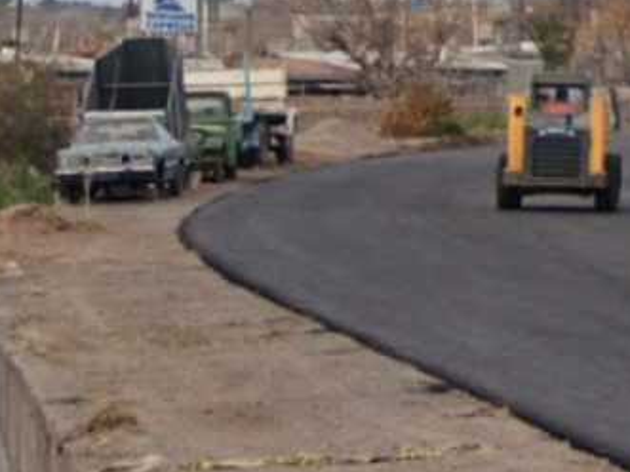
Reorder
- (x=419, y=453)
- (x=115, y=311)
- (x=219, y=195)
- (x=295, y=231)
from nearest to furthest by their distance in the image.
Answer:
(x=419, y=453)
(x=115, y=311)
(x=295, y=231)
(x=219, y=195)

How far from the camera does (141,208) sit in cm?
4085

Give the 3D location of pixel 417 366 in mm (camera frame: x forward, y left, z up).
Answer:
(16916, -726, -921)

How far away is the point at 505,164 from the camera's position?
3731 centimetres

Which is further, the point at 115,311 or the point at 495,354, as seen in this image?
the point at 115,311

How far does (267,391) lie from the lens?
15737 millimetres

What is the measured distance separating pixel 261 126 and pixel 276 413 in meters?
46.7

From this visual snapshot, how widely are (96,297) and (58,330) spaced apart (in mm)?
3206

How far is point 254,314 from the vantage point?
69.4 ft

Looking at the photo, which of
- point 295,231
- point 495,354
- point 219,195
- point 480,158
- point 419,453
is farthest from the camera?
point 480,158

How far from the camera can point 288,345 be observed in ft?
61.0

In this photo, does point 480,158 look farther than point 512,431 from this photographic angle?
Yes

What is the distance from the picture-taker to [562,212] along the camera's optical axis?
36.7 m

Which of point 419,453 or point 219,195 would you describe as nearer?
point 419,453

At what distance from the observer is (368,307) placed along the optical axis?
21546 millimetres

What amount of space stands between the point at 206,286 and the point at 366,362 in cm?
725

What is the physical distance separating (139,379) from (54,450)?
2892 millimetres

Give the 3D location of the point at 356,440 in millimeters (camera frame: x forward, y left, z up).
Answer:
(13306, -232, -1137)

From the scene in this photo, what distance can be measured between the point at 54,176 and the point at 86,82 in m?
7.59

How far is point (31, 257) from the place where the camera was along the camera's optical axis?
28651 mm

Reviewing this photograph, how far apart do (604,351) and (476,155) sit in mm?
49485

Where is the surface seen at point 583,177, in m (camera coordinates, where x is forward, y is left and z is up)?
(36.97, -4.15, 0.90)

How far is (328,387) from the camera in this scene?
15.8 meters
